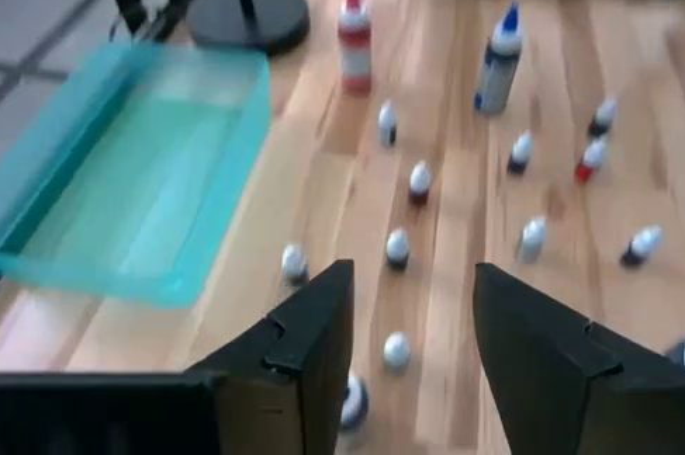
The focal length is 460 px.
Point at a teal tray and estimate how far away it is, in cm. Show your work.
Pixel: (97, 211)
Edge pixels: (60, 286), (159, 45)
Apparent size = sqrt((159 - 60)**2 + (286 - 45)**2) = 261 px
Real size ~ 25.2 cm
Depth = focal length * real size / apparent size = 460 * 25.2 / 261 = 44.4 cm
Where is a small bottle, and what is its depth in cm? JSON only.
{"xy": [507, 41], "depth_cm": 43.1}
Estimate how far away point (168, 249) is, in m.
0.406
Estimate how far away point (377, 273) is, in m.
0.393
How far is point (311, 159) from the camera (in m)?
0.464
